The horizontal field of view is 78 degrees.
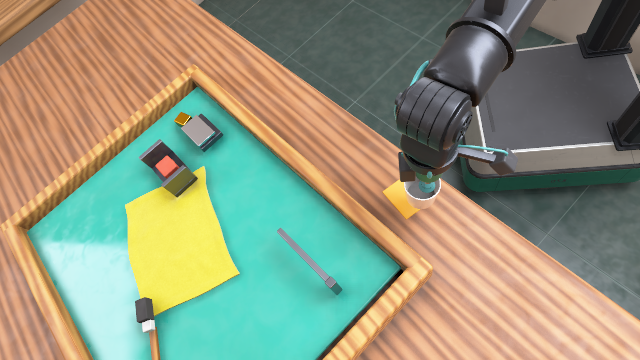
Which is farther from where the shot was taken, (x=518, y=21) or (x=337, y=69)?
(x=337, y=69)

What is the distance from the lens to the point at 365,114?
1.690 meters

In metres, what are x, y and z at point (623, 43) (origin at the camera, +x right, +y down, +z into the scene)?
(0.959, -0.431, 1.250)

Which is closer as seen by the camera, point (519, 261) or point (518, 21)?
point (518, 21)

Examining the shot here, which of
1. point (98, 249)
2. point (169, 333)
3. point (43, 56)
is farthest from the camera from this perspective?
point (43, 56)

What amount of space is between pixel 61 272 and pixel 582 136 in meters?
1.393

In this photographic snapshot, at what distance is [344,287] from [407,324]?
4.49 inches

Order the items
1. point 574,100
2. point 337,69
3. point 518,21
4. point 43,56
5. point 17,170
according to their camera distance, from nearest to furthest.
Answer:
point 518,21 < point 17,170 < point 43,56 < point 574,100 < point 337,69

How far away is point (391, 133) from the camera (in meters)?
1.622

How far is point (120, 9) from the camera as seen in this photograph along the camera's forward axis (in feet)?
3.833

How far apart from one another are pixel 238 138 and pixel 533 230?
106.0 cm

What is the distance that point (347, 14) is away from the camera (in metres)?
1.975

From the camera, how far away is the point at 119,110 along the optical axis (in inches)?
38.65

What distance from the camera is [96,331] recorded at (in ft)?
2.316

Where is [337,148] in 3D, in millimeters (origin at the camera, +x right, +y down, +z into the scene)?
(35, -64, 799)

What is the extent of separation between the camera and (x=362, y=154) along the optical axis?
780 millimetres

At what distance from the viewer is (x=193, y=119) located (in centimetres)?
84.2

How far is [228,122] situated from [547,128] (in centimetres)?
97.2

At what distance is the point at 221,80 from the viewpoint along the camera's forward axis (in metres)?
0.952

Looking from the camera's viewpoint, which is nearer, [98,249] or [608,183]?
[98,249]

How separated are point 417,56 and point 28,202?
152.6 centimetres

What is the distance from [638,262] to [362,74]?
1219 mm

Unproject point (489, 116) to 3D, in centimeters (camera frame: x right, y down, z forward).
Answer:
(54.8, -20.5, 127.9)
